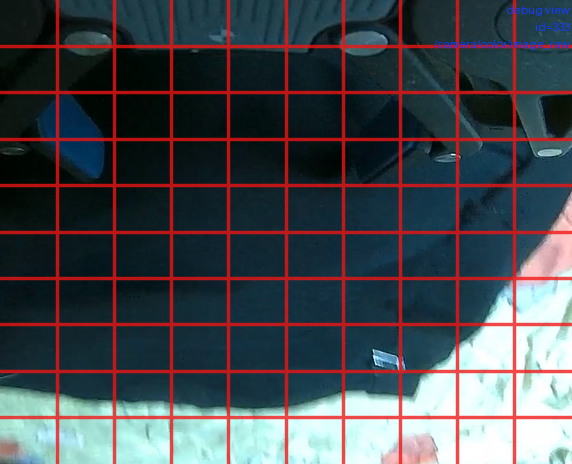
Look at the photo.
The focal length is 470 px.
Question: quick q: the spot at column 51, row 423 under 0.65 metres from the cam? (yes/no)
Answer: Yes

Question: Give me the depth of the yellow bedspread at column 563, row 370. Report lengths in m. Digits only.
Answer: 0.355

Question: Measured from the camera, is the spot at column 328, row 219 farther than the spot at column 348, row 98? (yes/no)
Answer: Yes

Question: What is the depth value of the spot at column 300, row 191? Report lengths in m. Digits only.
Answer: 0.178

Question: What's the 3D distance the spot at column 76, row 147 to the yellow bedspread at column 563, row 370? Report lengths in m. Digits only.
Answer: 0.418

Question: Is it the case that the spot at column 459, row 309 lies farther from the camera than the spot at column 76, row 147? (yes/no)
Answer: Yes

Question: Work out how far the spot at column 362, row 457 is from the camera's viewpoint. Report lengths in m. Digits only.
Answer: 0.545

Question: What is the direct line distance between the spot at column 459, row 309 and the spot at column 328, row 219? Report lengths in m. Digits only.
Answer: 0.119

